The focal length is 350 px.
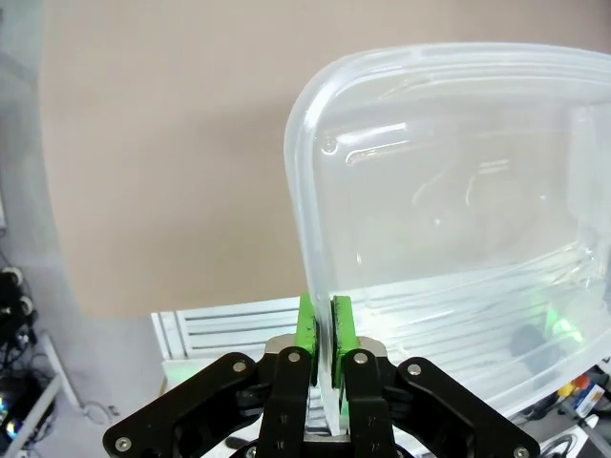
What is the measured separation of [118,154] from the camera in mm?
338

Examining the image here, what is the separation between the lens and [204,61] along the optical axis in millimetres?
340

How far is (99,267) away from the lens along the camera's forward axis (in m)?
0.36

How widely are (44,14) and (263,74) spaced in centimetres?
29.4

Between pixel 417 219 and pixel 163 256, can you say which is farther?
pixel 163 256

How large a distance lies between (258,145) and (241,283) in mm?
162

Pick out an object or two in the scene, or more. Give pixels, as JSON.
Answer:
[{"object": "basket wall", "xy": [429, 191]}]

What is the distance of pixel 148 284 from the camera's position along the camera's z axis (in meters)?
0.38

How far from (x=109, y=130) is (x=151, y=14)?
0.14 m

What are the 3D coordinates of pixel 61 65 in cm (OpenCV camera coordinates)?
(-26.8, -19.4, 29.3)

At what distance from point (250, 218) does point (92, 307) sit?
226mm

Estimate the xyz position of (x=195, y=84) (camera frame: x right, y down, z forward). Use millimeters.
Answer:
(-112, -166, 343)

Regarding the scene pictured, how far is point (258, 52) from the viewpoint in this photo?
35.1cm

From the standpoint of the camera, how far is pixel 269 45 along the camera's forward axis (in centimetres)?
35.1

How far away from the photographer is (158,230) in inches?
14.45

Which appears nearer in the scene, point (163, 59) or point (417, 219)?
point (417, 219)

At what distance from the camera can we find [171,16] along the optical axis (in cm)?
31.5

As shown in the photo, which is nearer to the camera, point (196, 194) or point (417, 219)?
point (417, 219)
